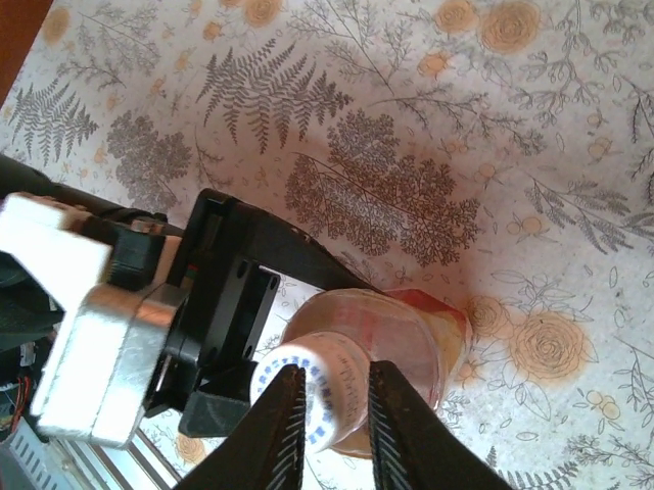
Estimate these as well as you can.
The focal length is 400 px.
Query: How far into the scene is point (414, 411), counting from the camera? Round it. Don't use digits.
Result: seven centimetres
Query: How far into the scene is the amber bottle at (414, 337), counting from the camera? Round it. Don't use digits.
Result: fourteen centimetres
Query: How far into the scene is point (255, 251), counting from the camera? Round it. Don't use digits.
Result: sixteen centimetres
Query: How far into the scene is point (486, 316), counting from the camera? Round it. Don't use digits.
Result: twenty-six centimetres
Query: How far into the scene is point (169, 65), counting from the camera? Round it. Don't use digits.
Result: forty centimetres
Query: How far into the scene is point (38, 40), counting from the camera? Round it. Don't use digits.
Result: forty-eight centimetres
